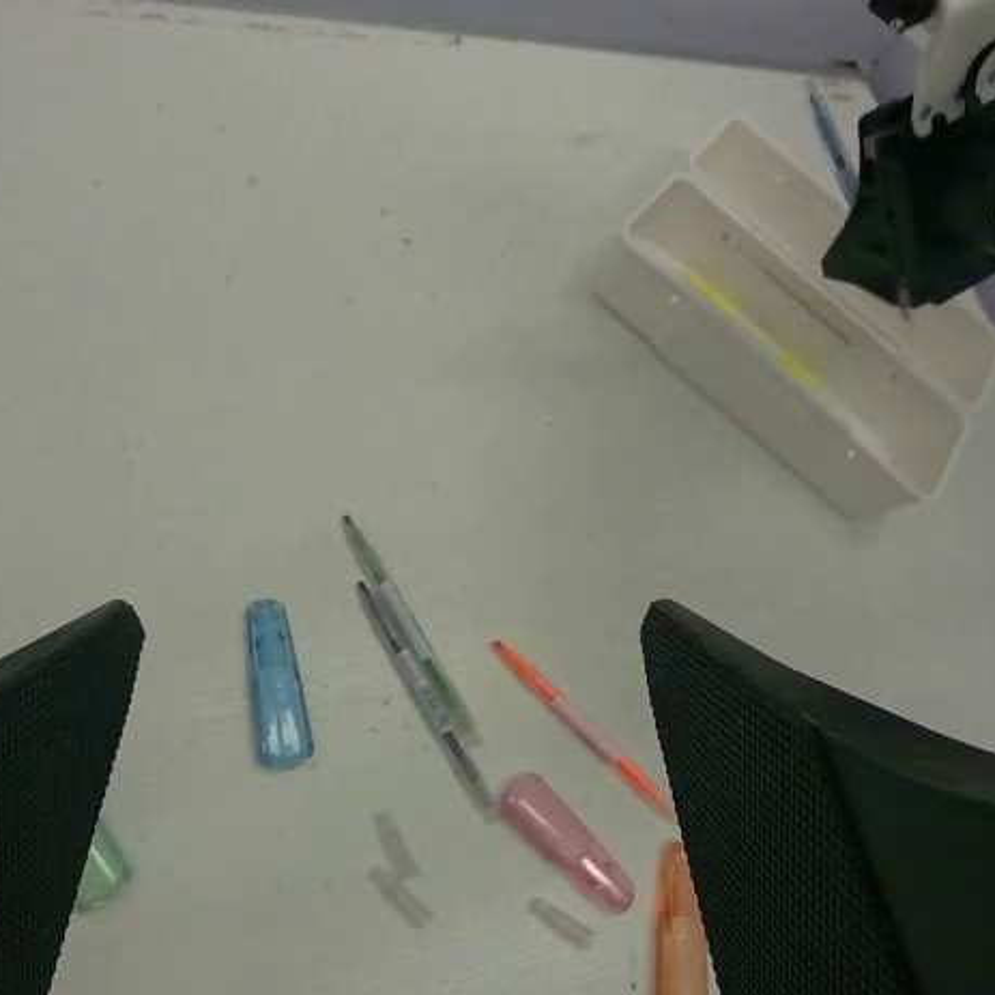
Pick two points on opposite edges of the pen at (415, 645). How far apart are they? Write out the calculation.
Actual size ≈ 14.2 cm
Edge pixels: (342, 522), (474, 743)
Size in the image = sqrt((474 - 342)^2 + (743 - 522)^2) = 257 px
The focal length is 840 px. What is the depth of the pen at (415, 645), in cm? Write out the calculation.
Distance = focal length * actual size / size in the image = 840 * 14.2 / 257 = 46.4 cm
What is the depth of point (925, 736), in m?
0.09
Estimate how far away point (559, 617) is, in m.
0.49
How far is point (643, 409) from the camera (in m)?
0.57
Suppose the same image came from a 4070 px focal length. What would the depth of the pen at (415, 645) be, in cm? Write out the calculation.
Distance = focal length * actual size / size in the image = 4070 * 14.2 / 257 = 224.9 cm
